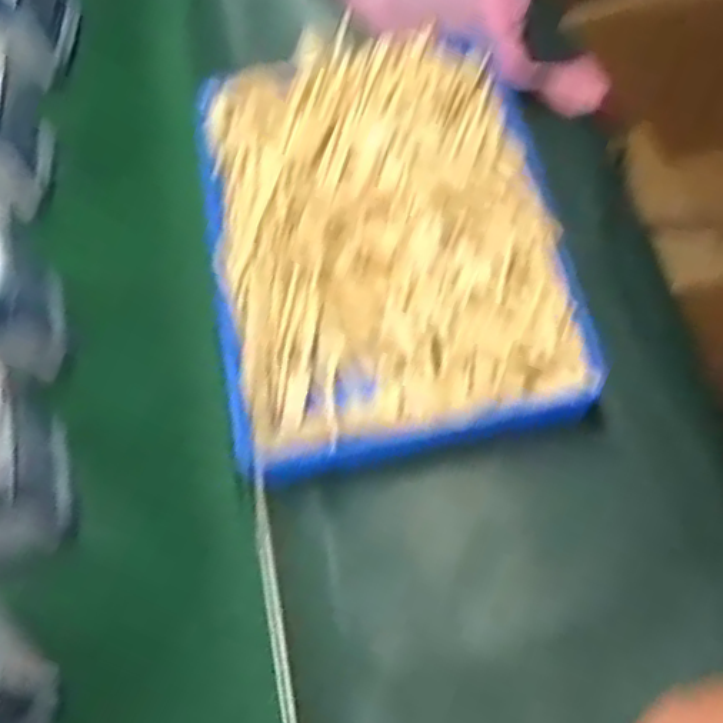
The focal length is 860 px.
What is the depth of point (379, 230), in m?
0.578
